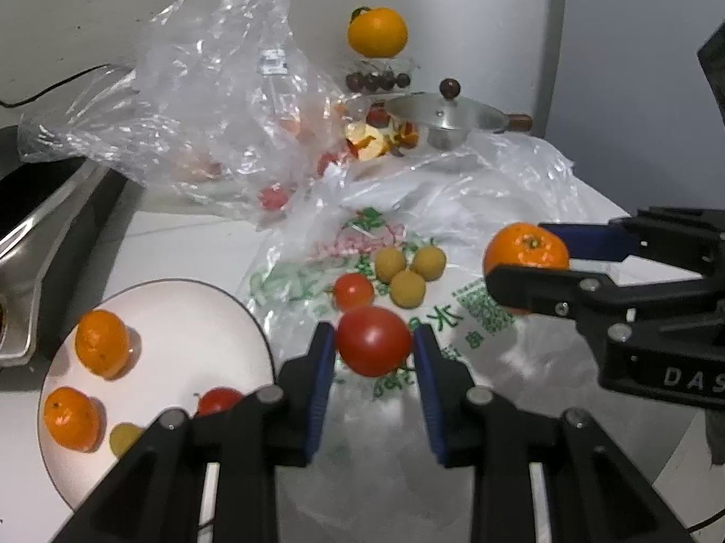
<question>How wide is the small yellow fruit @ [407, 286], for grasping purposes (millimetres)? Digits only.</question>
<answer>25</answer>
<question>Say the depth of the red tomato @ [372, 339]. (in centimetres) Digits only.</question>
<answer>11.3</answer>
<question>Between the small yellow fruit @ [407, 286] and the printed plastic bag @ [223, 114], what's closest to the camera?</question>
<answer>small yellow fruit</answer>
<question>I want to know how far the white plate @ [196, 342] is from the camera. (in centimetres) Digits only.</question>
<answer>19.2</answer>
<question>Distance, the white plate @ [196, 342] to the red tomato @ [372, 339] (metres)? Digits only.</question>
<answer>0.144</answer>
